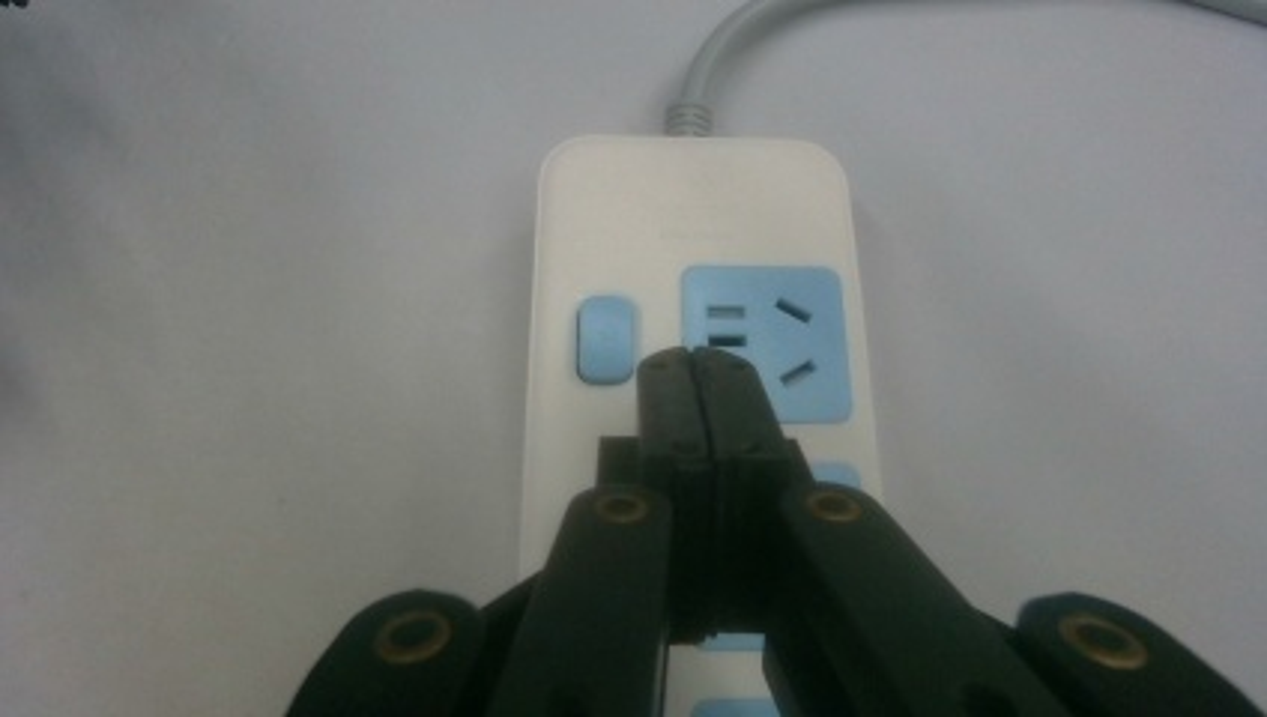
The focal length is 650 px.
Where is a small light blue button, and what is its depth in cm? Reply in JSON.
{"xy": [605, 342], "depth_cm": 13.5}
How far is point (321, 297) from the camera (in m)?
0.166
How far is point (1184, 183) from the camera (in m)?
0.187
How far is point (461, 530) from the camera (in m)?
0.152
